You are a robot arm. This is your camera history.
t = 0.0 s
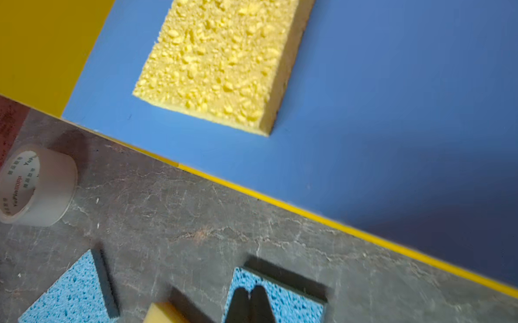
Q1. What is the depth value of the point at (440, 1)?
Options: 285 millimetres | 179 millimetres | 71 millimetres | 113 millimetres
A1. 113 millimetres

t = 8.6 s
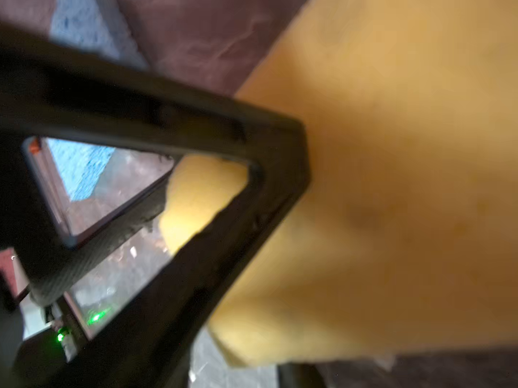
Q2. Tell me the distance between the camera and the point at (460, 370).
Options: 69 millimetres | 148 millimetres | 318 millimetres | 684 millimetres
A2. 69 millimetres

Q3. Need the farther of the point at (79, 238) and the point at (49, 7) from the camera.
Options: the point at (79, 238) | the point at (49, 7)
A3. the point at (49, 7)

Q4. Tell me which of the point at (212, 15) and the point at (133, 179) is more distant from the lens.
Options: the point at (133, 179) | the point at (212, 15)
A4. the point at (133, 179)

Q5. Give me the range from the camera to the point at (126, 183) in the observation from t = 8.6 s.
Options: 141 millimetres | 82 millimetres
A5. 141 millimetres

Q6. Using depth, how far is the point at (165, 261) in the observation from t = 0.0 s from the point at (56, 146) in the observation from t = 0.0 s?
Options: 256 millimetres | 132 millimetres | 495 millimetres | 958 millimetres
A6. 256 millimetres

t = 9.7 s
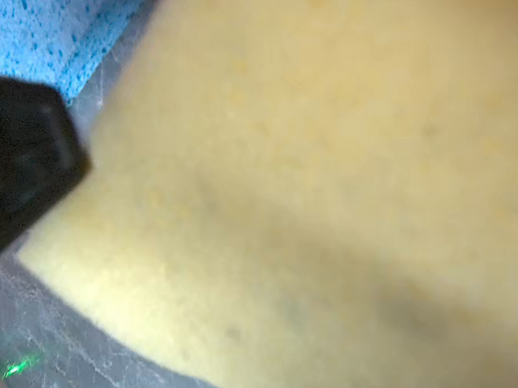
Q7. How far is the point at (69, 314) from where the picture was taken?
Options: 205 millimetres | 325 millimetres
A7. 205 millimetres

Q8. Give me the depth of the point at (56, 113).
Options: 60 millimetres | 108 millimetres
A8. 60 millimetres

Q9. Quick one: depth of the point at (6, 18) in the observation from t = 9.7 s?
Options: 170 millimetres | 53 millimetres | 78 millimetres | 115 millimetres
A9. 170 millimetres

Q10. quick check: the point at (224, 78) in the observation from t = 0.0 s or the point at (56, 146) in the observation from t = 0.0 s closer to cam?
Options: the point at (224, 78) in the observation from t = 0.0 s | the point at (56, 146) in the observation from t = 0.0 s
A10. the point at (224, 78) in the observation from t = 0.0 s

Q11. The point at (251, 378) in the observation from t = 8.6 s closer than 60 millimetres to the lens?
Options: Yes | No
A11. No

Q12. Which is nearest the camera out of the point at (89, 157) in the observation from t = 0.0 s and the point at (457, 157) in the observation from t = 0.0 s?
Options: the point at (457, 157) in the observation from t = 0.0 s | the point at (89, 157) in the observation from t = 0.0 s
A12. the point at (457, 157) in the observation from t = 0.0 s

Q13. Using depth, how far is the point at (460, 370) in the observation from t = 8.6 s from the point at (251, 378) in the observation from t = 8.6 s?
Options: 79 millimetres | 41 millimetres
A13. 79 millimetres

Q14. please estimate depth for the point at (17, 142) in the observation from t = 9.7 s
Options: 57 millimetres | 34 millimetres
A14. 57 millimetres

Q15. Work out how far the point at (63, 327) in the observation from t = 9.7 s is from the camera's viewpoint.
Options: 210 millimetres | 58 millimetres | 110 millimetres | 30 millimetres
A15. 210 millimetres

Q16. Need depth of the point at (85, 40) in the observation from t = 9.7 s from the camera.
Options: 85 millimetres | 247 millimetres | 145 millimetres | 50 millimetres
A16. 145 millimetres

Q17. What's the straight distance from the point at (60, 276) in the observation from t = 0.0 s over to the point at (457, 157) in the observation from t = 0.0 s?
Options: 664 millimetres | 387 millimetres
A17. 387 millimetres

